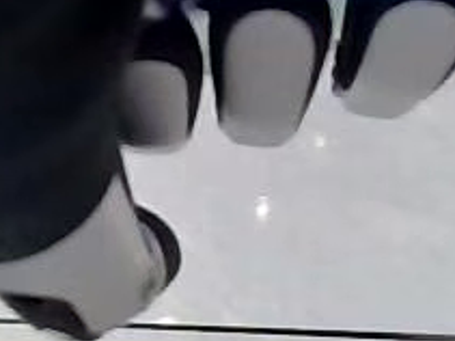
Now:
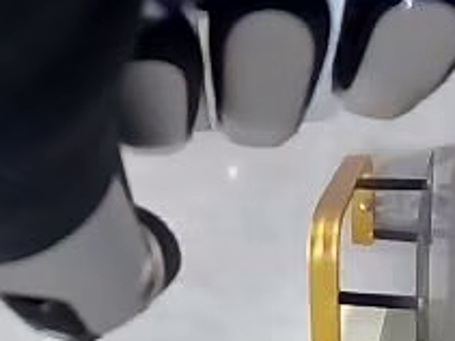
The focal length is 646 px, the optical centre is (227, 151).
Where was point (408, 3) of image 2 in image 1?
on the gripper
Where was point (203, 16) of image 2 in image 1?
on the gripper
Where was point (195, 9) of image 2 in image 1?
on the gripper
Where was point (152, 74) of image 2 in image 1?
on the gripper
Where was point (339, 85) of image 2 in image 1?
on the gripper
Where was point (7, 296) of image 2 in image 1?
on the gripper
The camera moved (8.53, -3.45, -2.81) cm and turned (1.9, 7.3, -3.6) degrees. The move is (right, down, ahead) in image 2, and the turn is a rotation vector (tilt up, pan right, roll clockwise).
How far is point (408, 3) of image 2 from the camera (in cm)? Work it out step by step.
Same point in image 1: it moves with the camera, so can't triangulate
Depth: about 10.7 cm
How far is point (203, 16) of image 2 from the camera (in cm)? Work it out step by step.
Same point in image 1: it moves with the camera, so can't triangulate
Depth: about 11.2 cm
